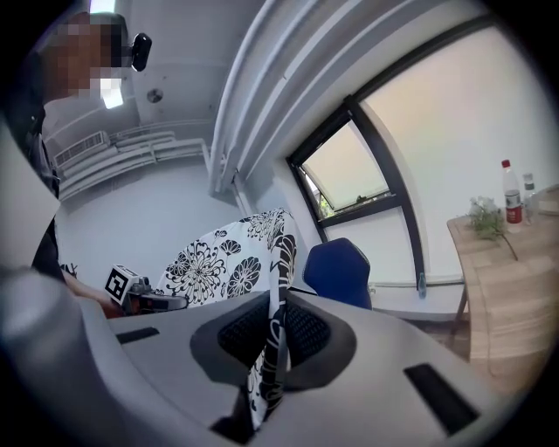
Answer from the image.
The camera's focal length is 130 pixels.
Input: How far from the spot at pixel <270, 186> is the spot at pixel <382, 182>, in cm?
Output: Straight line: 117.6 centimeters.
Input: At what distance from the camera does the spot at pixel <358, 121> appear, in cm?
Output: It's 77.7 centimeters away.
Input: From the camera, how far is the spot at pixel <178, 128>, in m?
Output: Depth: 1.380 meters.
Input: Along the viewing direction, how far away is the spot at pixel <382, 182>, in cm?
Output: It's 104.3 centimeters away.
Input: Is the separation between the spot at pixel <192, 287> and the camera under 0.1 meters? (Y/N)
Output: N
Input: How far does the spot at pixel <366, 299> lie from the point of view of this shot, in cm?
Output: Somewhere near 68.3 centimeters.
